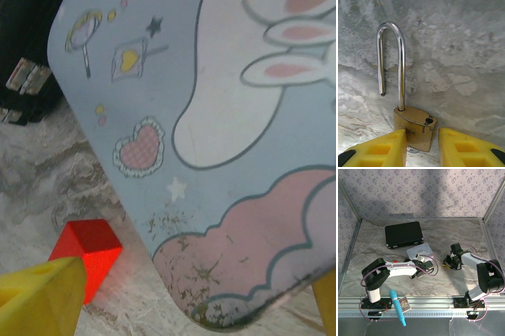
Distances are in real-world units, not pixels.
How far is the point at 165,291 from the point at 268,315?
0.064 m

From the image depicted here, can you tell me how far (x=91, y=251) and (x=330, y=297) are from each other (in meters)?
0.135

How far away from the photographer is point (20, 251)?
0.968 feet

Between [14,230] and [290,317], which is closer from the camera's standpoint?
[290,317]

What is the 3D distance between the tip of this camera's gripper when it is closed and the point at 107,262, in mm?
114

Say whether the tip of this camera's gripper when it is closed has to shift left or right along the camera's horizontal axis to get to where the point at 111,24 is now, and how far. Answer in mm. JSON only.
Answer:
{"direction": "left", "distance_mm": 29}

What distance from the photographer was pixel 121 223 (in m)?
0.193

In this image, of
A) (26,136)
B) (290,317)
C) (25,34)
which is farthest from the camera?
(26,136)

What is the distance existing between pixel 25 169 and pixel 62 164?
7.5 centimetres

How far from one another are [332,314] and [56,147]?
0.247m

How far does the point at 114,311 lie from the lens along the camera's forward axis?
19.2cm

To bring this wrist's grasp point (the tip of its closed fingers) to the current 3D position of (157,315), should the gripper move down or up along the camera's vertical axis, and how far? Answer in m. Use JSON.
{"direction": "down", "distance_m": 0.054}

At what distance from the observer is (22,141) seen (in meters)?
0.313

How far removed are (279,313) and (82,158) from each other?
181 mm

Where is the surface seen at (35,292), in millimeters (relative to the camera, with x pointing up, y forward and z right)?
(-31, 70, -33)

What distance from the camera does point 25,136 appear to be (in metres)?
0.308

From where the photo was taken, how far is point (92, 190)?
220 mm

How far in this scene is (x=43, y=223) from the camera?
10.56 inches

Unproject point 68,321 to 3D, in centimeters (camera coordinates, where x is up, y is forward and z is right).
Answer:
(-4.7, 8.6, -3.0)

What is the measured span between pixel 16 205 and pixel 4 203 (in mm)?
33

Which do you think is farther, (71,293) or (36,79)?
(36,79)

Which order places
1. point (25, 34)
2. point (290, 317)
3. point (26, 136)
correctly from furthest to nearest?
point (26, 136) > point (25, 34) > point (290, 317)

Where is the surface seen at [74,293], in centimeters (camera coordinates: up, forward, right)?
(-4.0, 9.0, -2.9)

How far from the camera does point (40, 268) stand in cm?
8.6

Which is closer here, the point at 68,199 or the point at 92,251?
the point at 92,251

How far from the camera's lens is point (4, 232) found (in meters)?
0.326

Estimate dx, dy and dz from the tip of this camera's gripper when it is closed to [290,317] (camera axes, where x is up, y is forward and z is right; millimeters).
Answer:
(-30, 23, 44)
